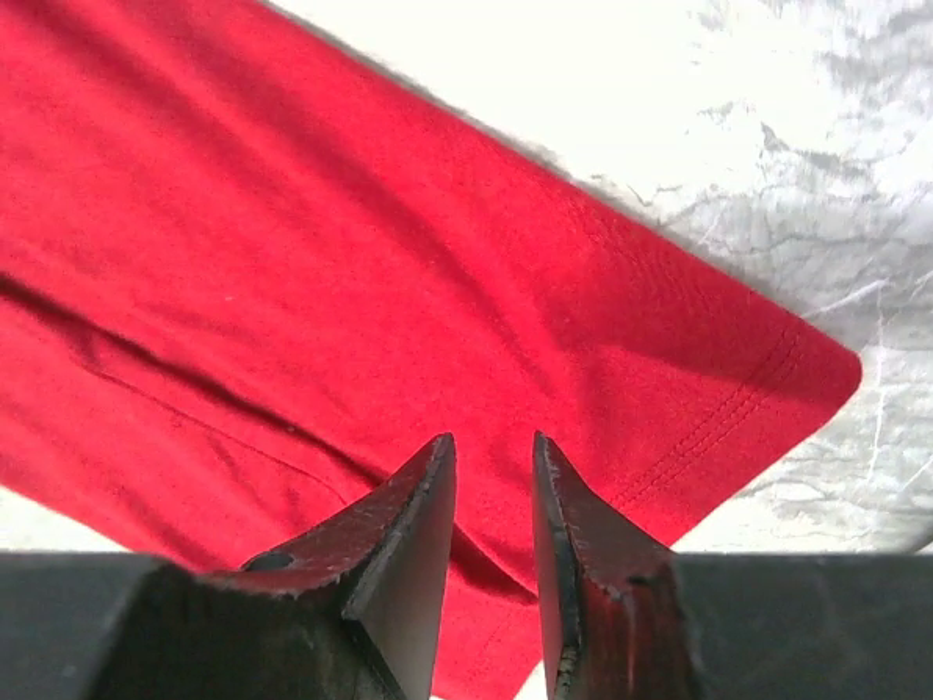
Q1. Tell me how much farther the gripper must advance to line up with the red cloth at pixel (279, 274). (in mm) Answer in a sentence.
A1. The gripper's remaining advance to be level with the red cloth at pixel (279, 274) is 66 mm.

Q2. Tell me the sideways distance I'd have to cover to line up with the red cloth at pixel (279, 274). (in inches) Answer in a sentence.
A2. Relative to the jaws, the side-to-side position of the red cloth at pixel (279, 274) is 2.7 in to the left.

